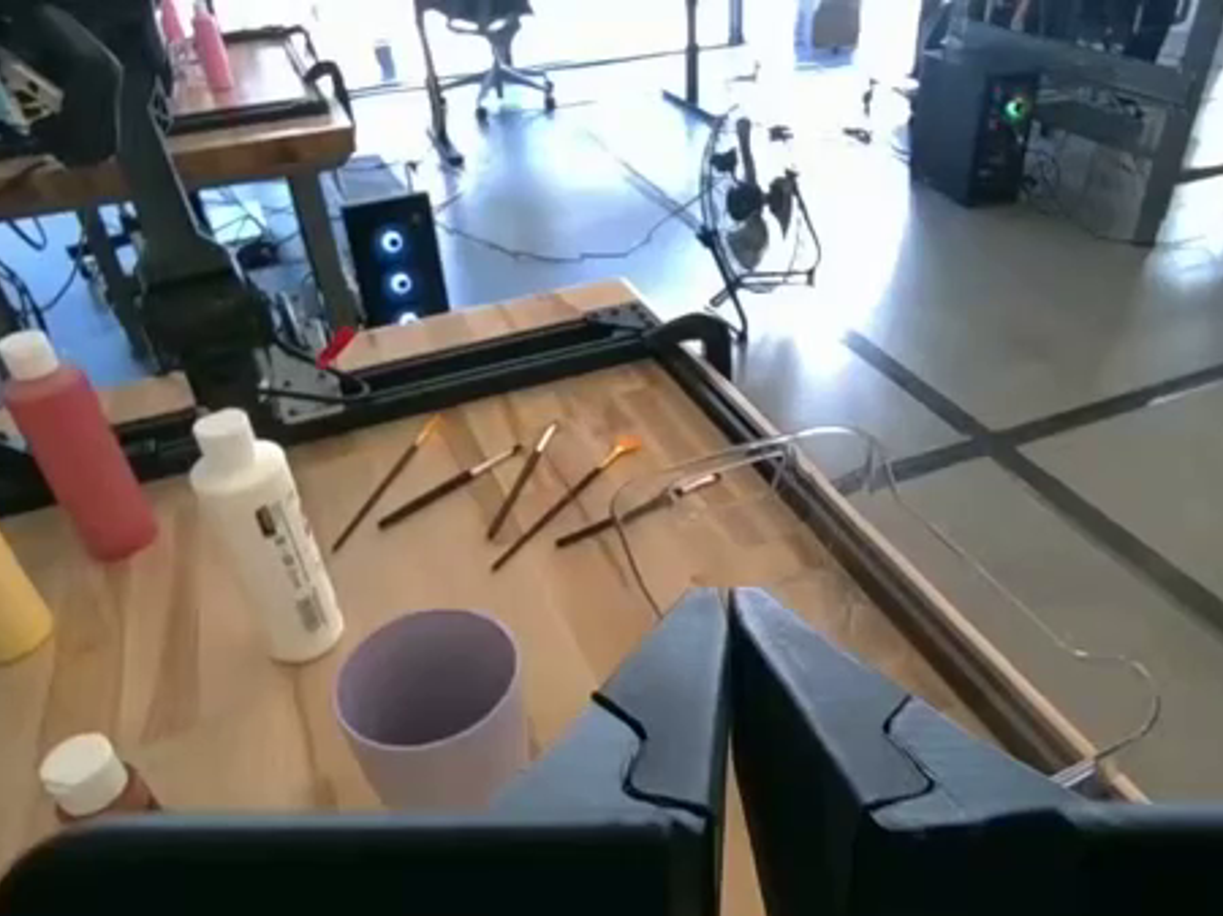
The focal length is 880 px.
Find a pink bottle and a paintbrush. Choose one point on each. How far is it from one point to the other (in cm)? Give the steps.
Pink bottle: at (50, 395), depth ≈ 55.1 cm
Paintbrush: at (629, 444), depth ≈ 71.2 cm
Offset in the image plane ≈ 36.2 cm
Depth offset = 71.2 − 55.1 = 16.1 cm
Straight-line distance = √(offset in the image plane² + depth offset²) = √(36.2² + 16.1²) = 39.6 cm
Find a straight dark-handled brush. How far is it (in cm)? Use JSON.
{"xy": [460, 479], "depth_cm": 68.1}
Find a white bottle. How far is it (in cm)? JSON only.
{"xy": [243, 479], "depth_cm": 46.3}
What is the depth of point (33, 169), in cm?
138.3
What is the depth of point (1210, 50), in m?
2.663
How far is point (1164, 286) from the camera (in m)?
2.774
